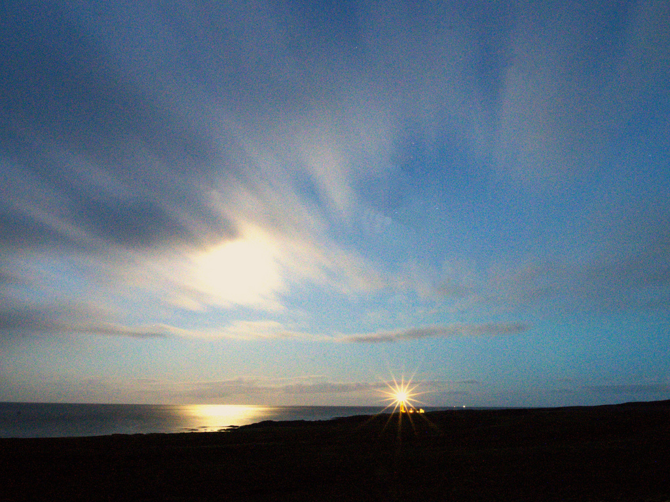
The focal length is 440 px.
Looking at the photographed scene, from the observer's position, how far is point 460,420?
159ft

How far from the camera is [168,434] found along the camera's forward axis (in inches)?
1889

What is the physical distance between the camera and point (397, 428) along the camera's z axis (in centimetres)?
4579

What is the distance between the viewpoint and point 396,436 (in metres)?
38.4

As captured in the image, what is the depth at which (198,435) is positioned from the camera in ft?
153

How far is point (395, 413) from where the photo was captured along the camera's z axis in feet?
237

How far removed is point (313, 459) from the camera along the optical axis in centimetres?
2663

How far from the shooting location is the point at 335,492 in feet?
60.1

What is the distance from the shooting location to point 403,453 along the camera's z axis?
93.3 ft
